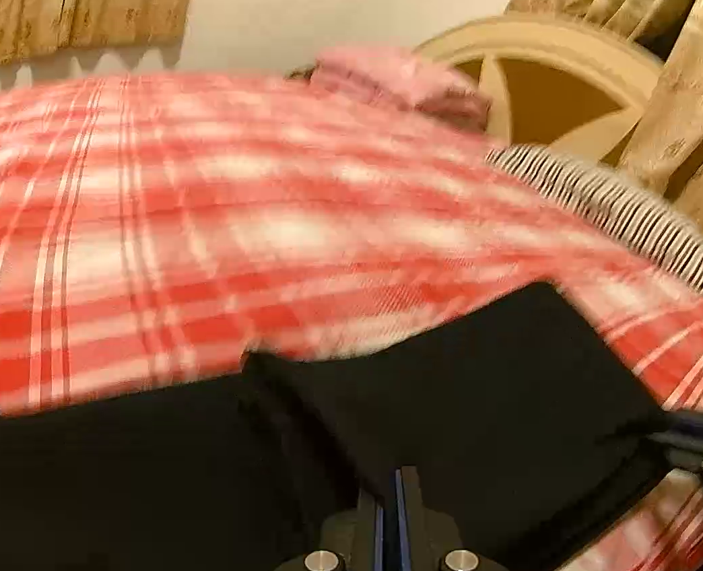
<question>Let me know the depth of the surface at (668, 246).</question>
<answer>64.4 centimeters</answer>
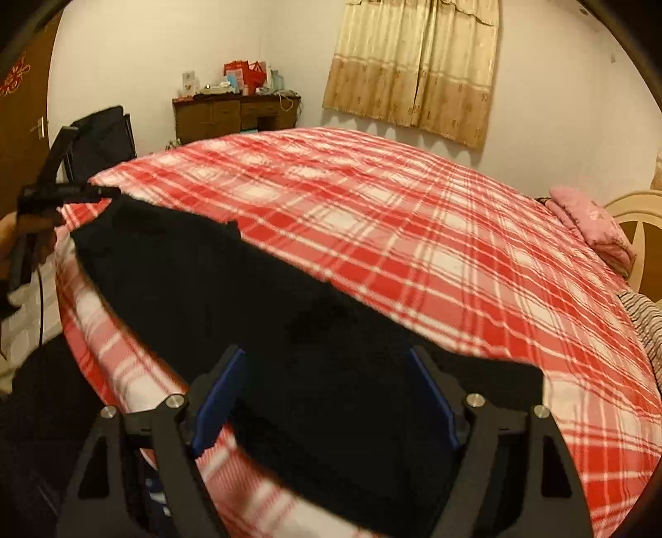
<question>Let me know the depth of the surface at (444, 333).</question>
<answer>21.0 centimeters</answer>
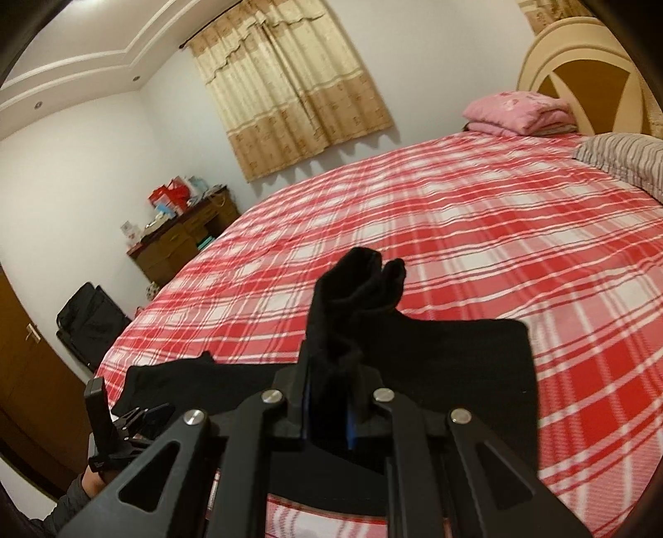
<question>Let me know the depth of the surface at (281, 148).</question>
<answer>211.0 centimeters</answer>
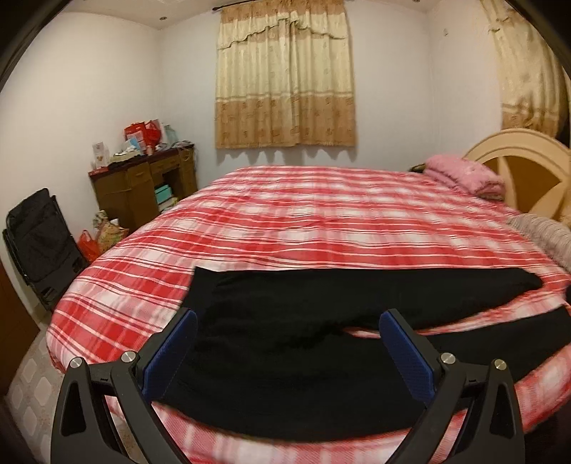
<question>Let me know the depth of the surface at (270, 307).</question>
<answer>33.2 centimeters</answer>
